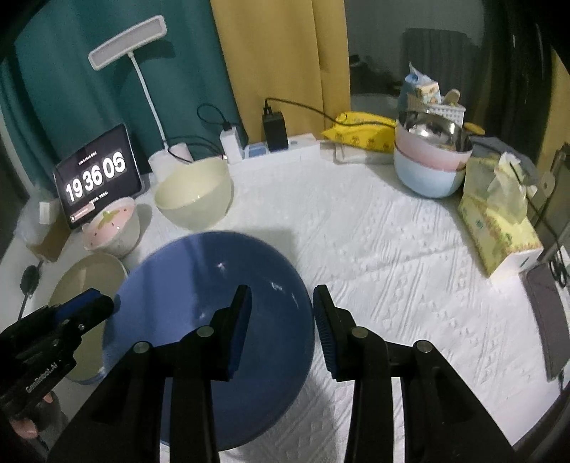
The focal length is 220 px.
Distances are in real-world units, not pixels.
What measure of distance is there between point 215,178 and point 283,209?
4.85 inches

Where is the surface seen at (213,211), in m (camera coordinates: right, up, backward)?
(-0.092, 0.029, -0.285)

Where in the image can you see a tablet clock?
[96,174]

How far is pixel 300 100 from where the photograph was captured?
0.367 meters

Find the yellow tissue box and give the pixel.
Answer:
(498, 235)

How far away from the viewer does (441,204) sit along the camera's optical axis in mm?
263

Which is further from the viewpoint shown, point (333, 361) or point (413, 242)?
point (413, 242)

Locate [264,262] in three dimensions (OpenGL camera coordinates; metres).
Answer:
(-0.014, -0.023, -0.169)

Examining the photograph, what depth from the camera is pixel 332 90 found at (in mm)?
349

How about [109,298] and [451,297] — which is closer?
[109,298]

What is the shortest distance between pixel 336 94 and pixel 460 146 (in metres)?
0.251

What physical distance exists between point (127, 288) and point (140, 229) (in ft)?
0.754

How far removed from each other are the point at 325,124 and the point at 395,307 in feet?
1.233

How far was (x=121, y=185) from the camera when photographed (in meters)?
0.388

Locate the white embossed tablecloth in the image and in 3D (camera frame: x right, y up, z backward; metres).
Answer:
[409, 270], at (0.141, -0.042, -0.210)

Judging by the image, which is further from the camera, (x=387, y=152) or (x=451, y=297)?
(x=387, y=152)

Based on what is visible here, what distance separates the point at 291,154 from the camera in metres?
0.390

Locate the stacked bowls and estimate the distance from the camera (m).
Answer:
(431, 160), 0.214 m

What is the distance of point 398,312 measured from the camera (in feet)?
0.602

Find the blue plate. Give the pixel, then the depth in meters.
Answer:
(172, 291), 0.184 meters

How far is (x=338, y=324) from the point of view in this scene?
84 mm

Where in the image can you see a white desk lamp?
[129, 42]

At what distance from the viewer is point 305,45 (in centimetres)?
27.3
